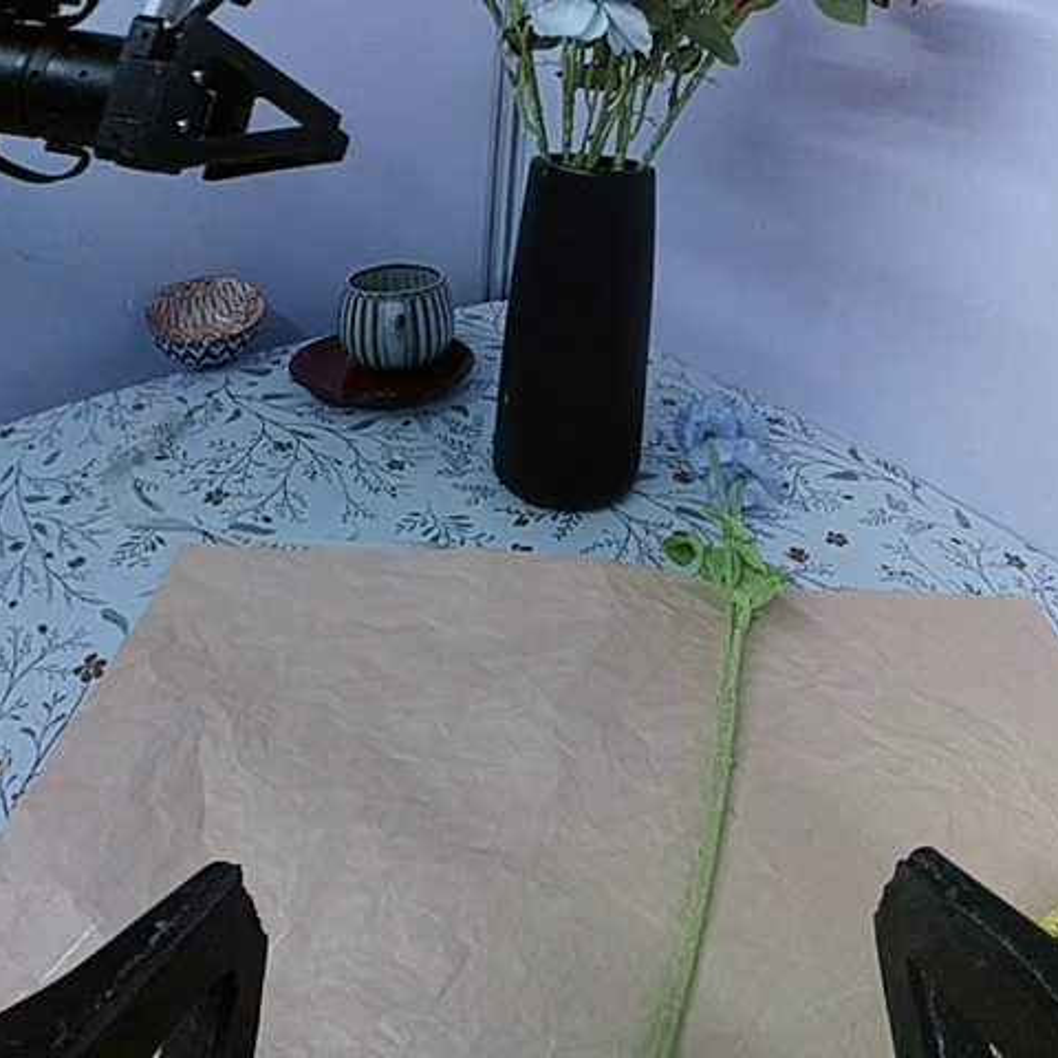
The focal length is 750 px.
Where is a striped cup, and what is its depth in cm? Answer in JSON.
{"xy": [397, 307], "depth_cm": 56.5}
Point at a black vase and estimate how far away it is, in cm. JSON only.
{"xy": [569, 419], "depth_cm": 44.3}
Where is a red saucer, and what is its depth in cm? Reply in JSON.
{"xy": [320, 364], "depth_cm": 61.2}
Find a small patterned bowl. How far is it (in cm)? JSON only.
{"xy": [201, 320], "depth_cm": 62.3}
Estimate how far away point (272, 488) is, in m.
0.474
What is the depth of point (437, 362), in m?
0.618
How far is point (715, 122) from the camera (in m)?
0.593
